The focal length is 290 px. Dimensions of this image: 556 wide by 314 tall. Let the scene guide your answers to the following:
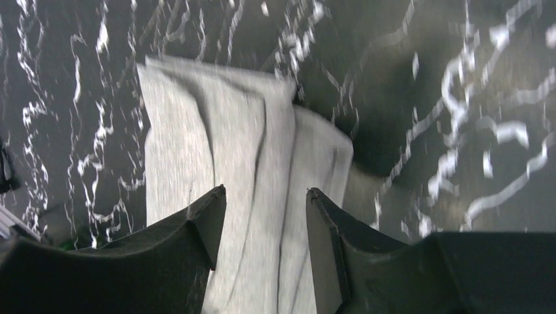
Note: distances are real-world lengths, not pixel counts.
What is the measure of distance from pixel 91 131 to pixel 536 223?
38.5 centimetres

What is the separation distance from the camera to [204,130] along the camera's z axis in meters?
0.222

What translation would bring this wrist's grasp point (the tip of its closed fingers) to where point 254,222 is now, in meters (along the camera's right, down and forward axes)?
(-0.012, 0.035, 0.089)

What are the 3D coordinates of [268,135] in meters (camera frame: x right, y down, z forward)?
(-0.007, -0.018, 0.213)

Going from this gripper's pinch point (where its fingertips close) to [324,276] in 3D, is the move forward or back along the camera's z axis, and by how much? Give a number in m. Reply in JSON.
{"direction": "back", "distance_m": 0.055}

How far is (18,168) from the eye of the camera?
40.9 centimetres

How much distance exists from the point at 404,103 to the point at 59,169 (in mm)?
406

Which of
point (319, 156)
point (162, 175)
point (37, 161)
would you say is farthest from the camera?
point (37, 161)

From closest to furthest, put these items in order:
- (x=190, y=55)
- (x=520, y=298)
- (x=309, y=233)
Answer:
(x=520, y=298)
(x=309, y=233)
(x=190, y=55)

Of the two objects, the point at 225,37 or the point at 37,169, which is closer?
the point at 225,37

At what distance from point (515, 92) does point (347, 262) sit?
5.73 inches

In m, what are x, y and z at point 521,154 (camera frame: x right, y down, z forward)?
(0.131, -0.003, 0.151)

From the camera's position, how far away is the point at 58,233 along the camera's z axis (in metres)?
0.414

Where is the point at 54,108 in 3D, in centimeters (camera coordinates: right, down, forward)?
(-26.0, -6.0, 32.5)

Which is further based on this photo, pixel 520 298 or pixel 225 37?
pixel 225 37

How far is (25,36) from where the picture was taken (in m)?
0.309

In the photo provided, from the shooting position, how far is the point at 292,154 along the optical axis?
21.0 centimetres

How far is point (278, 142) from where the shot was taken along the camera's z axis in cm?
21.1

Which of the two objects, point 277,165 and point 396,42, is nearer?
point 396,42

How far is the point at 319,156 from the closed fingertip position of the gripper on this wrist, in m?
0.067

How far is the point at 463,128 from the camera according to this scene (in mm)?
159

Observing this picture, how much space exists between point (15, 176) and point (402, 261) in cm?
55.9

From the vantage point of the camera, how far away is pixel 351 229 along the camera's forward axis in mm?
87

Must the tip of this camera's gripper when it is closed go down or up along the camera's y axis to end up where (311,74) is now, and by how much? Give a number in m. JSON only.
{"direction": "up", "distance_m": 0.074}

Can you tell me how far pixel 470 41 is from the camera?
14.7cm

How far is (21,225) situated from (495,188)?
2.076 ft
